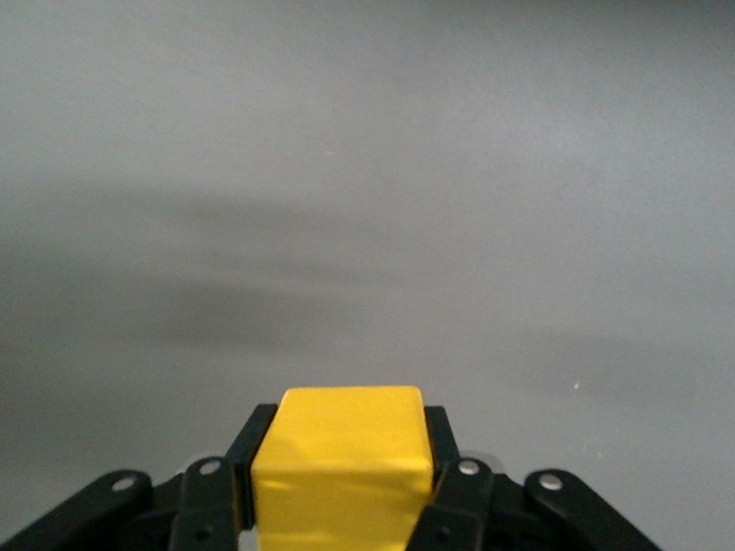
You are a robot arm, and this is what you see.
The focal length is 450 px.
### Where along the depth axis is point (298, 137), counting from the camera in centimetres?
About 35.8 centimetres.

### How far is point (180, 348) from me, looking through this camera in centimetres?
Somewhere near 42.6 centimetres.

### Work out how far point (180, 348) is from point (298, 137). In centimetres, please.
Straight line: 23.0 centimetres.

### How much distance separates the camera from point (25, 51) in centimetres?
Roughly 34.5 centimetres.

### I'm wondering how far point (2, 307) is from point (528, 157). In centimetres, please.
It comes to 49.7 centimetres.

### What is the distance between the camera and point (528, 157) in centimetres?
I'd estimate 35.6 centimetres.

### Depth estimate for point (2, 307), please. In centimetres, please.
Looks like 41.9 centimetres.

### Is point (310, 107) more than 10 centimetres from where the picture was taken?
Yep.

